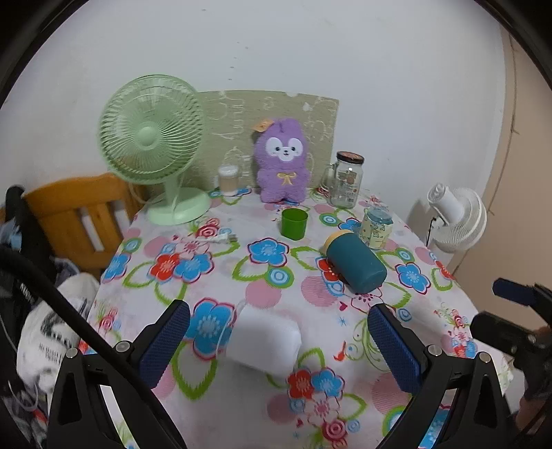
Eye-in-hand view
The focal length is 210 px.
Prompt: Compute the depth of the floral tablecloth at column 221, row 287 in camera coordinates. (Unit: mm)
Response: Roughly 318 millimeters.

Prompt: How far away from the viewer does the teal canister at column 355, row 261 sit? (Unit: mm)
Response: Roughly 312 millimeters.

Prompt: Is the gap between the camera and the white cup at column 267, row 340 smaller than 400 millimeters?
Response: Yes.

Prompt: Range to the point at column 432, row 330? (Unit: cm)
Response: Roughly 25.3 centimeters.

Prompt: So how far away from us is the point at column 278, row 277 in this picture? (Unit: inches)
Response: Roughly 13.5 inches.

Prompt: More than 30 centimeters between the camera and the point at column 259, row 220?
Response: Yes.

